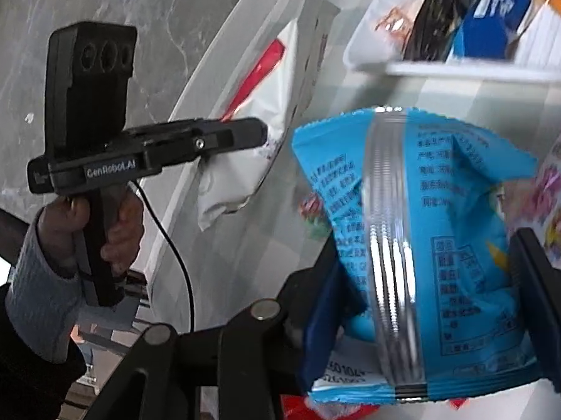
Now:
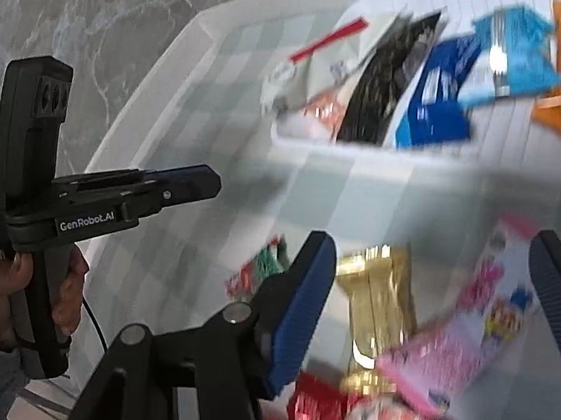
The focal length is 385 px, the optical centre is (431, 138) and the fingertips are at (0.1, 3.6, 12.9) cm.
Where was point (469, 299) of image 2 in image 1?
[530, 209]
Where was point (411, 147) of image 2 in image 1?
[469, 61]
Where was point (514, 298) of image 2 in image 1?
out of view
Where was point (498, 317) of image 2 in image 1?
[559, 228]
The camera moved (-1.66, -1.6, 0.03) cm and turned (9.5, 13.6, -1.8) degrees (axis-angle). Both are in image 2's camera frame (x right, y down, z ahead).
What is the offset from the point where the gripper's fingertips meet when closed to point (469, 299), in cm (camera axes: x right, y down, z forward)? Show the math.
Same point in image 1: (530, 209)
Lens distortion: small
Corrected for the turn = (530, 209) rotated by (-9.5, -13.6, 1.8) degrees = (435, 276)
Parallax in x = 435 − 469 = -34 px
Pixels from centre = 435 − 431 = 4 px
Depth = (focal length × move right − pixels from centre × move ahead) / parallax = (385 × (-1.66) − 4 × 0.03) / (-34) = (-639.1 − 0.12) / (-34) = -639.22 / (-34) = 18.8 cm
Right of the camera ≈ 2.0 cm
Down from the camera ≈ 8.5 cm
Offset = (right, down, depth) − fingertips = (2.0, 8.5, 18.8) − (0.1, 3.6, 12.9) = (1.9, 4.9, 5.9) cm
Would the fingertips close on that exact spot? no
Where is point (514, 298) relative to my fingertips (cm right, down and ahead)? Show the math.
Same point in image 1: out of view, so can't triangulate
Estimated depth ≈ 19.3 cm
Right of the camera ≈ 4.5 cm
Down from the camera ≈ 8.7 cm
Offset = (right, down, depth) − fingertips = (4.5, 8.7, 19.3) − (0.1, 3.6, 12.9) = (4.4, 5.1, 6.4) cm
Would the fingertips close on that exact spot? no
